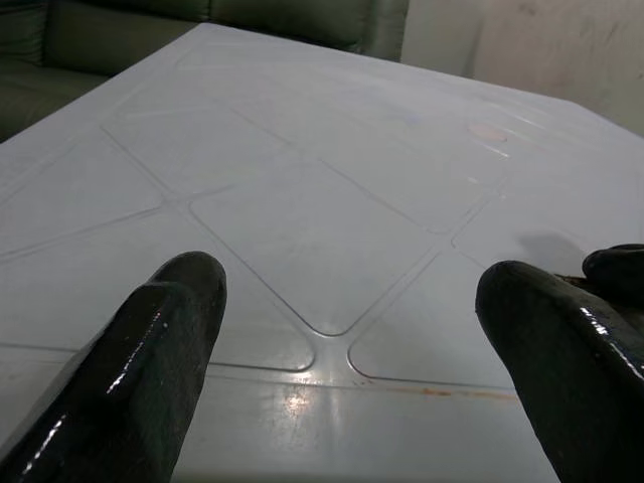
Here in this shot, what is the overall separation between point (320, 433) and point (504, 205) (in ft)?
0.740

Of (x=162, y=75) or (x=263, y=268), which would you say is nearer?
(x=263, y=268)

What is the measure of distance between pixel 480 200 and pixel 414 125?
16.8cm

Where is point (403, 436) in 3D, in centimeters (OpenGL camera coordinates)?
(2.2, -5.7, -11.8)

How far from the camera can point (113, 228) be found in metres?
0.171

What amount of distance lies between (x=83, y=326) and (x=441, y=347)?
122mm

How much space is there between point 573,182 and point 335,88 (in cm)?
28.0

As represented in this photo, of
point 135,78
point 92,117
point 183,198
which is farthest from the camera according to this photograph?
point 135,78

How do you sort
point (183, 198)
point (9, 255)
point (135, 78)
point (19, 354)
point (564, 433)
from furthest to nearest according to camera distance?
1. point (135, 78)
2. point (183, 198)
3. point (9, 255)
4. point (19, 354)
5. point (564, 433)

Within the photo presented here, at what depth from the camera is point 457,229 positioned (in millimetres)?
238

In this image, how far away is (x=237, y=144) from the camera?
0.279 m

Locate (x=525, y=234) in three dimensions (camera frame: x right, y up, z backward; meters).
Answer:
(0.122, 0.003, -0.251)

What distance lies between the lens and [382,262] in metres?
0.193

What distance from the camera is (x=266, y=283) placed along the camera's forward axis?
0.534 ft

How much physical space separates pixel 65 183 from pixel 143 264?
7.3 centimetres

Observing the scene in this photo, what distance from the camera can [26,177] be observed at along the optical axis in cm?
18.9

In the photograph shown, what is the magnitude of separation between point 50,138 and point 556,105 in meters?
0.766

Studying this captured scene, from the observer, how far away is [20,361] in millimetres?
112

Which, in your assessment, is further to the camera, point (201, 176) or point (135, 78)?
point (135, 78)

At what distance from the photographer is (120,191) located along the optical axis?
7.75 inches

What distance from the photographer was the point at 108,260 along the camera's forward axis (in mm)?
155

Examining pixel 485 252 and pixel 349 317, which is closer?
pixel 349 317

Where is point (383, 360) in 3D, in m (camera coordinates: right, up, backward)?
(0.020, -0.042, -0.142)
